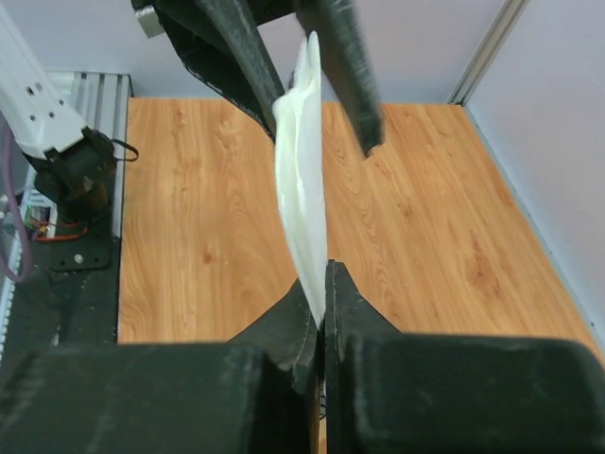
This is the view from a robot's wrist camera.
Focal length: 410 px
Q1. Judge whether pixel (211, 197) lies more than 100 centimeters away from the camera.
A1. No.

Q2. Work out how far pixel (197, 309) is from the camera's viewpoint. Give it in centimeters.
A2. 55.2 centimeters.

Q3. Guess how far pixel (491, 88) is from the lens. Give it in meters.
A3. 0.866 meters.

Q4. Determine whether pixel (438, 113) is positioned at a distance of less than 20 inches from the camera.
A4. No.

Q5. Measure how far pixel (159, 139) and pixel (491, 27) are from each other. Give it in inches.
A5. 27.5 inches.

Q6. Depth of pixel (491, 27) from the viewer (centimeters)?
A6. 81.6 centimeters.

